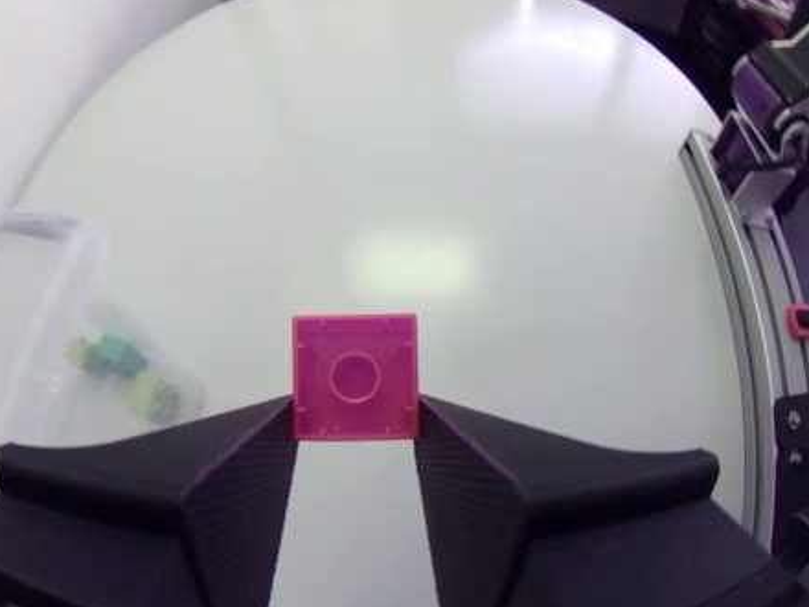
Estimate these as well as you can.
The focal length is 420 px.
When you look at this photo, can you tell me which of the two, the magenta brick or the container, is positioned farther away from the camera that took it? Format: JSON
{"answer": "container"}
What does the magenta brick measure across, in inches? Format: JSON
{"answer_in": 1.3}
